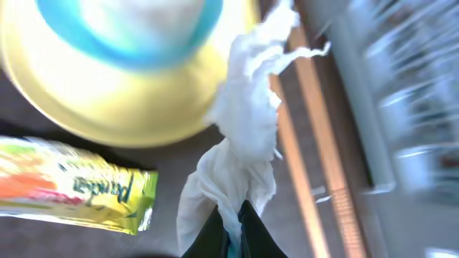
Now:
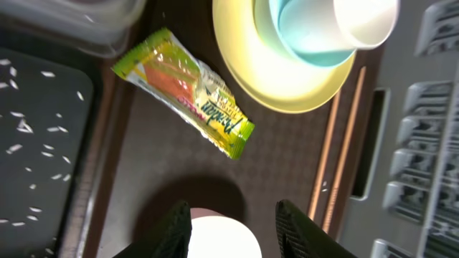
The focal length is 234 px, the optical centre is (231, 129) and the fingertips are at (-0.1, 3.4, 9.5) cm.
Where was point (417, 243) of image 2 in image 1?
out of view
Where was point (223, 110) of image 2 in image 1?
[97, 178]
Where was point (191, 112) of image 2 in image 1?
[59, 203]
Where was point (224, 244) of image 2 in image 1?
out of view
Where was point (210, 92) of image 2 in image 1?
[65, 167]
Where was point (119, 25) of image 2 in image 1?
out of view
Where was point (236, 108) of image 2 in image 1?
[112, 167]
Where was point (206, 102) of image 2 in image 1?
[73, 179]
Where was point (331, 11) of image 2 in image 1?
out of view
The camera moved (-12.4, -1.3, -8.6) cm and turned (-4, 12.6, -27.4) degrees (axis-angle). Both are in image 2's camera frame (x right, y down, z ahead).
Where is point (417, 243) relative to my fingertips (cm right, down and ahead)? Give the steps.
Match in image 1: out of view, so can't triangulate
Depth by eye ≈ 24.3 cm
Right of the camera ≈ 19.6 cm
Down from the camera ≈ 12.0 cm
From the fingertips = (right, down, depth) − fingertips = (19.6, 12.0, 24.3) − (-0.1, 3.4, 9.5) = (19.7, 8.6, 14.8) cm
Would the fingertips close on that exact spot? no
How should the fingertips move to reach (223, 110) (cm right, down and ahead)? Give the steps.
Match in image 1: (97, 178)
Lens distortion: small
Corrected for the turn = (97, 178) rotated by (4, -12.6, 27.4) degrees = (14, 77)
Parallax in x = 14 − 223 = -209 px
Pixels from centre = 14 − 231 = -217 px
Depth = (focal length × move right − pixels from centre × move ahead) / parallax = (234 × (-12.4) − (-217) × (-8.6)) / (-209) = (-2901.6 − 1866.2) / (-209) = -4767.8 / (-209) = 22.8 cm
Right of the camera = (x − centre x) × depth / focal length = (223 − 231) × 22.8 / 234 = -0.8 cm
Down from the camera = (y − centre y) × depth / focal length = (110 − 129) × 22.8 / 234 = -1.9 cm
From the fingertips = (right, down, depth) − fingertips = (-0.8, -1.9, 22.8) − (-0.1, 3.4, 9.5) = (-0.7, -5.3, 13.3) cm
Would the fingertips close on that exact spot? no
